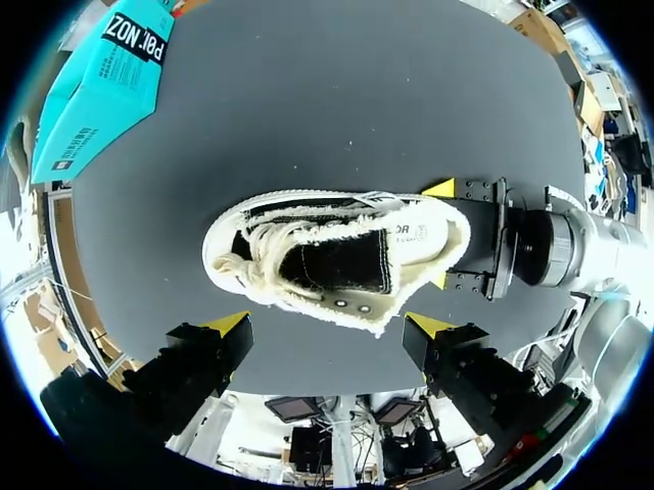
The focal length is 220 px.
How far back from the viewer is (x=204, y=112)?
0.640 ft

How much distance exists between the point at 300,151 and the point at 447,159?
0.16 metres

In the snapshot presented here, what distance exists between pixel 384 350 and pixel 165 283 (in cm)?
32.8

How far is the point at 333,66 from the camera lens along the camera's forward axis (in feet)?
0.61

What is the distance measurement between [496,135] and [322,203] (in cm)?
25.0

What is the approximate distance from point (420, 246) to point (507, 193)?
11.8 cm

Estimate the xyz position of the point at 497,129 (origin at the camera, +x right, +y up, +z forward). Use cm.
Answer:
(22.5, 14.8, 19.4)

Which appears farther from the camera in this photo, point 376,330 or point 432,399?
point 432,399

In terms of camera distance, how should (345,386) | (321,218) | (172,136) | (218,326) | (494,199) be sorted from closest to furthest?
(218,326) → (321,218) → (494,199) → (172,136) → (345,386)

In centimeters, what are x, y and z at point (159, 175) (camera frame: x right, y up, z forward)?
(-22.2, 8.5, 21.0)

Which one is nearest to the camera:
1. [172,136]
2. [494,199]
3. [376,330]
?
[376,330]

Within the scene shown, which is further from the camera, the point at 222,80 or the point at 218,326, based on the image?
the point at 222,80

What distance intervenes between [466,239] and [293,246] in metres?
0.16

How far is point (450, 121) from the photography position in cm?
19.7

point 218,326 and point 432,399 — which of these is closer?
point 218,326

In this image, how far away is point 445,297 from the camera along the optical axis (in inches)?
9.58

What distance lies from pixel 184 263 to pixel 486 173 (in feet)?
1.33

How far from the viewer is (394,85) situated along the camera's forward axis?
18.9cm

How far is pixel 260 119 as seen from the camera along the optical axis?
0.655 ft

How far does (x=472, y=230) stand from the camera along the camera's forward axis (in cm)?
22.4

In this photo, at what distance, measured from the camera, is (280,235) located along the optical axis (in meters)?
0.14

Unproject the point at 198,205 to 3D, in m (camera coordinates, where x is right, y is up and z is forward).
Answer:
(-0.153, 0.040, 0.220)

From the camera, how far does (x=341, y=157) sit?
0.21 m
